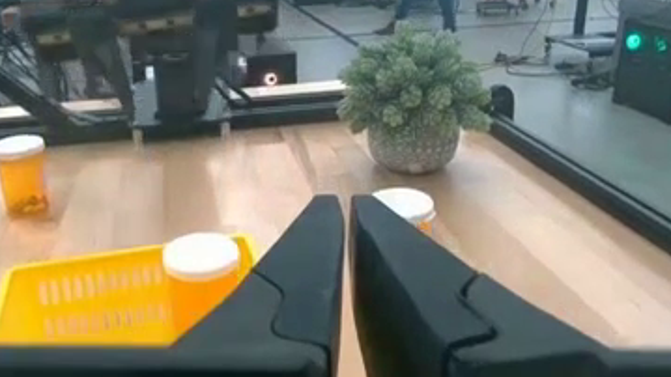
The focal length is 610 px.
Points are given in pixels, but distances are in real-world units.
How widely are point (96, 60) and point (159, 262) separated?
0.496ft

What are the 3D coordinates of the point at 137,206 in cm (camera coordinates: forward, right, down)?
(54.8, -18.5, 1.6)

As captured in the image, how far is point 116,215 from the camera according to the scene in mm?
528

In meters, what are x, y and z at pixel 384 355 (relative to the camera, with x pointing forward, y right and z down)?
(0.086, 0.006, 0.023)

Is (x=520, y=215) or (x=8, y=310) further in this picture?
(x=520, y=215)

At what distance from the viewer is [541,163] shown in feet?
2.061

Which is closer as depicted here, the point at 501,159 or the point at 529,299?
the point at 529,299

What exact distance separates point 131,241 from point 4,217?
0.135 m

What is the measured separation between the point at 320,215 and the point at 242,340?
38 millimetres

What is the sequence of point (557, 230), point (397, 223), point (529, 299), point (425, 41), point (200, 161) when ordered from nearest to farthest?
point (397, 223)
point (529, 299)
point (557, 230)
point (425, 41)
point (200, 161)

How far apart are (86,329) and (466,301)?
354 millimetres

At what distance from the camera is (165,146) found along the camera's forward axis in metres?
0.683

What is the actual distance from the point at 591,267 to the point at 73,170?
0.494 meters

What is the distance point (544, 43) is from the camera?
429.2cm

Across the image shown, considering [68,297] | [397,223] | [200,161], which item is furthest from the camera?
[200,161]

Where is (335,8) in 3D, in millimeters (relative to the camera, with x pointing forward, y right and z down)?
(4424, -4, -1357)

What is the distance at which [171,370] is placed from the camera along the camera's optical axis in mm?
34

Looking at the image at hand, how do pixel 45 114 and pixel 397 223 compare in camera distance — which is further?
pixel 45 114

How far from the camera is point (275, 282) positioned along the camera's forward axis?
0.237 feet

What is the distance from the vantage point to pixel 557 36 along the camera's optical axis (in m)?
4.324

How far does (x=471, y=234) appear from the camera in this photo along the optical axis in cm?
51.3

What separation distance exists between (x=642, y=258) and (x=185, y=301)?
0.344m

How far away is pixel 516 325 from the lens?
0.065 meters
